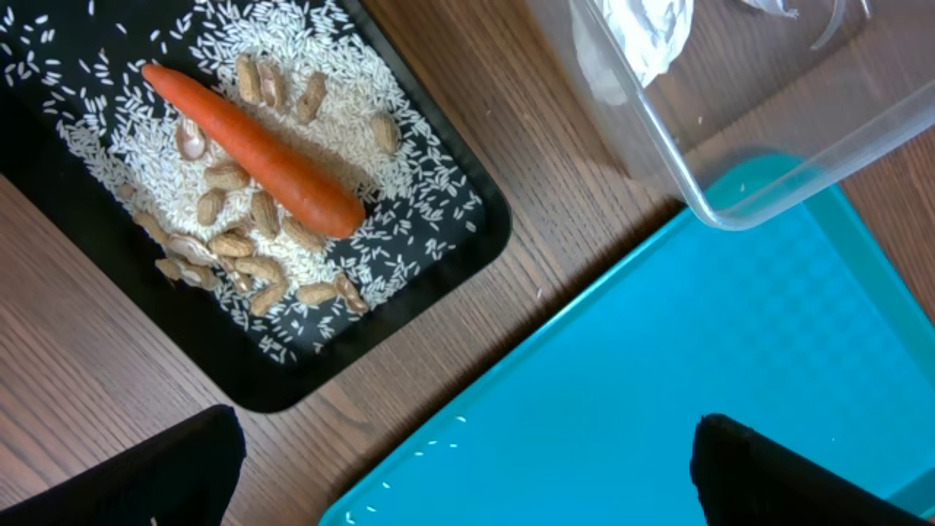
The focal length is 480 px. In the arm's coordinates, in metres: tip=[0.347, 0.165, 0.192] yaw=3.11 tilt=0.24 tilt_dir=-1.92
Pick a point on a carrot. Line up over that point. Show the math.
Carrot: at (303, 187)
Going straight down, the gripper lands at: (443, 246)
Gap right in the image ≈ -0.073 m
Gap up in the image ≈ 0.037 m
Image right, in the arm's axes = (cos(yaw), sin(yaw)) = (cos(3.11), sin(3.11)) = (-1.000, 0.032)
Image up, in the arm's axes = (-sin(yaw), cos(yaw)) = (-0.032, -1.000)
Move = gap right * image right + gap up * image up = -0.073 * (-1.000, 0.032) + 0.037 * (-0.032, -1.000) = (0.072, -0.039) m
Goal = tip + move = (0.347, 0.165) + (0.072, -0.039) = (0.419, 0.126) m
Length of the move = sqrt(0.072^2 + (-0.039)^2) = 0.082 m
Lined up to begin with (within 0.02 m)? 0.082 >= 0.02, so no
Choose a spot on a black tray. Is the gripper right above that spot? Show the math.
Black tray: at (260, 385)
Going straight down, the gripper lands at: (443, 246)
Gap right in the image ≈ -0.110 m
Gap up in the image ≈ -0.080 m
Image right, in the arm's axes = (cos(yaw), sin(yaw)) = (cos(3.11), sin(3.11)) = (-1.000, 0.032)
Image up, in the arm's axes = (-sin(yaw), cos(yaw)) = (-0.032, -1.000)
Move = gap right * image right + gap up * image up = -0.110 * (-1.000, 0.032) + (-0.080) * (-0.032, -1.000) = (0.113, 0.076) m
Goal = tip + move = (0.347, 0.165) + (0.113, 0.076) = (0.460, 0.241) m
Length of the move = sqrt(0.113^2 + 0.076^2) = 0.136 m
Lined up (within 0.02 m)? 0.136 >= 0.02, so no
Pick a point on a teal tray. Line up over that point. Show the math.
Teal tray: at (761, 326)
Going straight down, the gripper lands at: (443, 246)
Gap right in the image ≈ 0.210 m
Gap up in the image ≈ -0.054 m
Image right, in the arm's axes = (cos(yaw), sin(yaw)) = (cos(3.11), sin(3.11)) = (-1.000, 0.032)
Image up, in the arm's axes = (-sin(yaw), cos(yaw)) = (-0.032, -1.000)
Move = gap right * image right + gap up * image up = 0.210 * (-1.000, 0.032) + (-0.054) * (-0.032, -1.000) = (-0.208, 0.061) m
Goal = tip + move = (0.347, 0.165) + (-0.208, 0.061) = (0.139, 0.226) m
Length of the move = sqrt((-0.208)^2 + 0.061^2) = 0.217 m
Lined up to begin with (within 0.02 m)? 0.217 >= 0.02, so no
